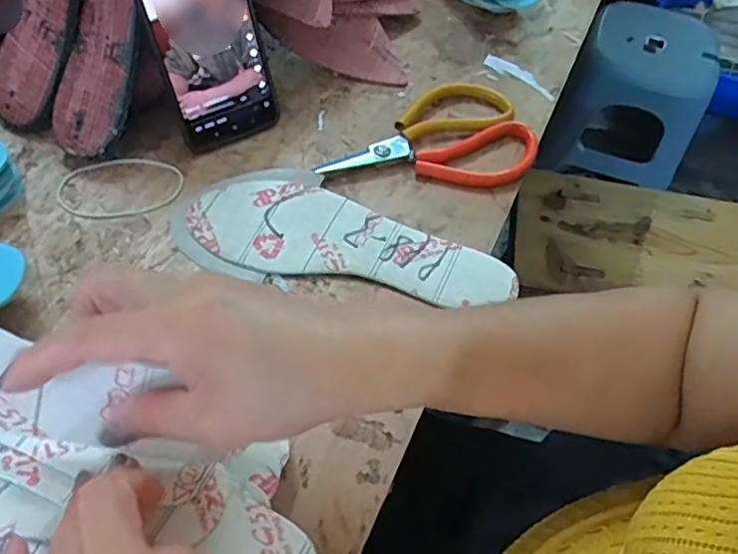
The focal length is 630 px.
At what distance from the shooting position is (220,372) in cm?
24.4

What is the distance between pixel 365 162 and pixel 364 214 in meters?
0.050

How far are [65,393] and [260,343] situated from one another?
9.9cm

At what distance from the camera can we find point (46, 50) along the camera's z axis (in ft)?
1.482

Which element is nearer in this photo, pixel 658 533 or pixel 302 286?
pixel 658 533

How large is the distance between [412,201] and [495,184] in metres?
0.066

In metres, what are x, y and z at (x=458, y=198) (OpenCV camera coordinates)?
(0.067, -0.059, 0.478)

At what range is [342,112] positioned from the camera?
0.519 m

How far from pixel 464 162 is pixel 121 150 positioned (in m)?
0.260

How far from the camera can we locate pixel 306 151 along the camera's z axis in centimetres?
49.6

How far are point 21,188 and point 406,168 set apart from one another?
0.279 meters

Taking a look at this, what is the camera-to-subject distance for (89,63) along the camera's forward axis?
44.9 centimetres

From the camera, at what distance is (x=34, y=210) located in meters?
0.443

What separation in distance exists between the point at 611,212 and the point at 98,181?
63.6 cm

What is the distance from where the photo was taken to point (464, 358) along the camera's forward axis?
0.285 meters

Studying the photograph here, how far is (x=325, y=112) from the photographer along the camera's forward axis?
0.516 m

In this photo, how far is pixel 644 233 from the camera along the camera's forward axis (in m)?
0.811

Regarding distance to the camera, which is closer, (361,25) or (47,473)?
(47,473)

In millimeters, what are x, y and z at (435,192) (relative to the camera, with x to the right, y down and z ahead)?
(50, -64, 480)

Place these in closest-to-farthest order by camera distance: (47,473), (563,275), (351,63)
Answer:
1. (47,473)
2. (351,63)
3. (563,275)

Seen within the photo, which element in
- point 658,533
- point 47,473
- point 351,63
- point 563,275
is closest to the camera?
point 658,533

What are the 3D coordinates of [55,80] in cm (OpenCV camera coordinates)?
(-22.7, -14.3, 45.8)

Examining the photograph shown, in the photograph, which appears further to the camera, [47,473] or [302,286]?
[302,286]
